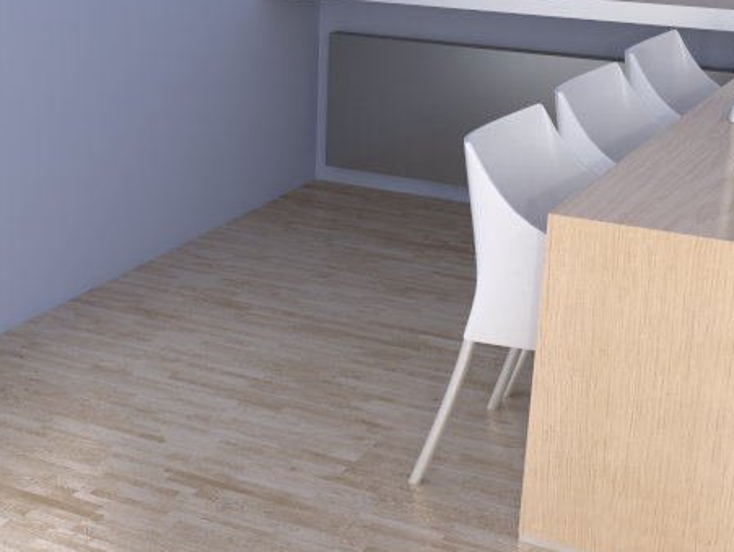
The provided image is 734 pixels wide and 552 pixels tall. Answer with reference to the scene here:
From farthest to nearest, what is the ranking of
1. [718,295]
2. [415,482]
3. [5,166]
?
[5,166] > [415,482] > [718,295]

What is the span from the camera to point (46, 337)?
160 inches

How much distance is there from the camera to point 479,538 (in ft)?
10.1

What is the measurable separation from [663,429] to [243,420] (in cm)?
114

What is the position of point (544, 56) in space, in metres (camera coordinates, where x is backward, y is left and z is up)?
(-5.15, -0.60, 0.75)

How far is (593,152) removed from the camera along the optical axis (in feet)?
11.7

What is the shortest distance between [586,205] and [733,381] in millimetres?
437

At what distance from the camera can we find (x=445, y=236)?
5096 millimetres

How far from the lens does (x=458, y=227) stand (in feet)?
17.1

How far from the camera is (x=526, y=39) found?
524cm

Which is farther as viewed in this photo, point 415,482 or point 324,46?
point 324,46

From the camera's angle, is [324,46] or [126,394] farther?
[324,46]

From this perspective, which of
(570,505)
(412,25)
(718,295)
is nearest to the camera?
(718,295)

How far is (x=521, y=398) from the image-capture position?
3.80m

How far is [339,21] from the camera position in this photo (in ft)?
18.2

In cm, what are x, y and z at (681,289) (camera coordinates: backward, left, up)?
(-278, -58, -3)

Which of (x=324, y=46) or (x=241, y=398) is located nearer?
(x=241, y=398)

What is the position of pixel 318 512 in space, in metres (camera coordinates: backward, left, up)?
(-3.16, 0.11, -0.52)

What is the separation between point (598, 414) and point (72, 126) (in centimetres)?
201

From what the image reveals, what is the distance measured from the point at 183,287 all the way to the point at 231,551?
166 cm

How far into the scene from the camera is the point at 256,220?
205 inches

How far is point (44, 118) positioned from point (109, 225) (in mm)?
505

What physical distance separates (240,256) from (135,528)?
1.88m
